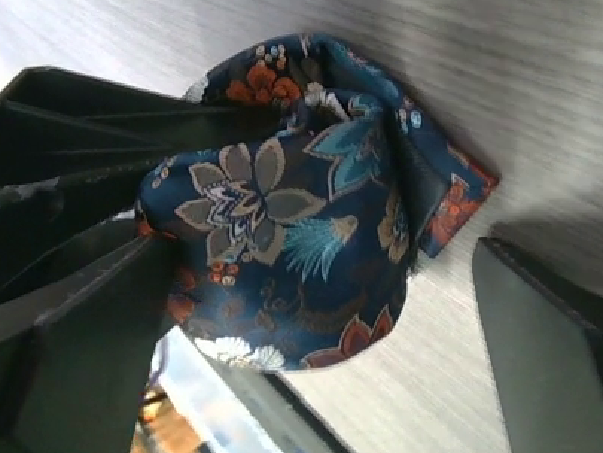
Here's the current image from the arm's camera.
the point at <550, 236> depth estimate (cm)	13.0
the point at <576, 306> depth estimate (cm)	9.5
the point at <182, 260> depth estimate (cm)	14.3
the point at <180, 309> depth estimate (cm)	15.3
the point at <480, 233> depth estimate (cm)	15.0
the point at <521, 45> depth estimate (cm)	10.9
